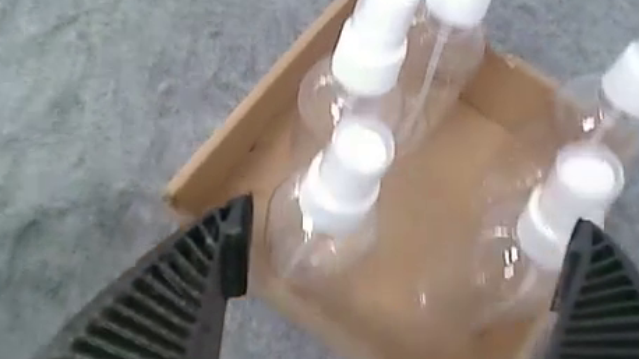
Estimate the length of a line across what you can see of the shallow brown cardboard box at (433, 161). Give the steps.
Actual span ≈ 18.8 cm
Edges: (313, 331), (509, 57)
Apparent span = √((509 − 313)² + (331 − 57)²) = 337 px
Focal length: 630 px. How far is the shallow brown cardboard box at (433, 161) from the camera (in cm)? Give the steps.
Depth = focal length × actual span / apparent span = 630 × 18.8 / 337 = 35.1 cm
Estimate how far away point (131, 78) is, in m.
0.370
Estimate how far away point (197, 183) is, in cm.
30.7
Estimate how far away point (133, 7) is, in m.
0.397
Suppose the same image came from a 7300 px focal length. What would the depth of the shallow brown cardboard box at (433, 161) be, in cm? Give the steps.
Depth = focal length × actual span / apparent span = 7300 × 18.8 / 337 = 407.2 cm
